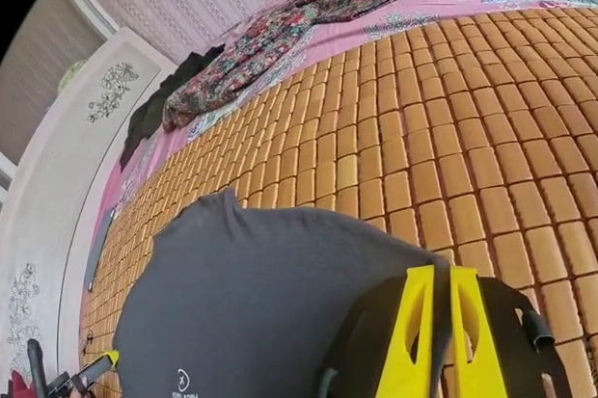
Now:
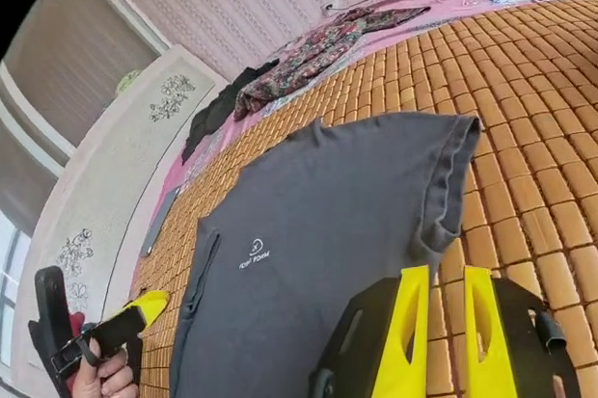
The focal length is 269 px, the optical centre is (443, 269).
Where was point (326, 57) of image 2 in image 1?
[260, 60]
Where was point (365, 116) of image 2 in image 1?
[289, 200]
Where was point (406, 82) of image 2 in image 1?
[350, 140]
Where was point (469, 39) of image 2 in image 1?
[450, 63]
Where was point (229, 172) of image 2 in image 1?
[150, 223]
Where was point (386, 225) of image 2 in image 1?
out of view
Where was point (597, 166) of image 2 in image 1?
out of view
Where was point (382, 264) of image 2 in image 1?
out of view
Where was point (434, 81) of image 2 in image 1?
[391, 150]
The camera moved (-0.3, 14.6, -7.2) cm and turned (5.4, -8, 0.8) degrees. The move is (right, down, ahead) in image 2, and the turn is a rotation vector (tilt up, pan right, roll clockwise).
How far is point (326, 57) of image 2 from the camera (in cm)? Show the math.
Same point in image 1: (260, 60)
Lens distortion: too large to triangulate
Estimated depth ≈ 42.3 cm
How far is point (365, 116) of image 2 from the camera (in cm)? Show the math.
Same point in image 1: (289, 200)
Lens distortion: too large to triangulate
Estimated depth ≈ 28.0 cm
